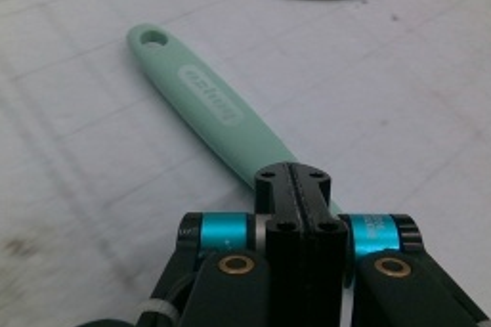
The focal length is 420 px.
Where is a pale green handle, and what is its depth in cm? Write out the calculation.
Pixel: (222, 117)
Endpoints: (185, 122), (224, 83)
Size in the image = sqrt((224 - 185)**2 + (122 - 83)**2) = 55 px
Physical size ~ 1.7 cm
Depth = focal length * physical size / size in the image = 420 * 1.7 / 55 = 13.0 cm
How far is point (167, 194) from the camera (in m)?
0.110
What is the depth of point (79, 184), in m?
0.106
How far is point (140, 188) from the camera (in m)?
0.109
